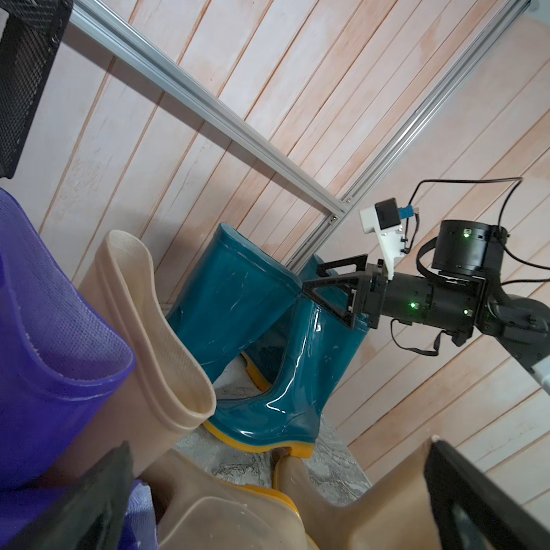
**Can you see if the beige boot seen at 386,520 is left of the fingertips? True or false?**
False

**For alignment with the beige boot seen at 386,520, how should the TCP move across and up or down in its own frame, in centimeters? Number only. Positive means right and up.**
13, -34

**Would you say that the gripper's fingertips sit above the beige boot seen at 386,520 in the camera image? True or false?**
True

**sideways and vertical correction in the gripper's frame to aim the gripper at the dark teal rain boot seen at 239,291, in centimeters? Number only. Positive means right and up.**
-6, -12

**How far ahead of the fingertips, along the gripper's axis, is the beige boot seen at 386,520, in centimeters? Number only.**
16

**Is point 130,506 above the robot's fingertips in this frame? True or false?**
False

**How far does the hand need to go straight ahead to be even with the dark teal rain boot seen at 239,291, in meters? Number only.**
0.32

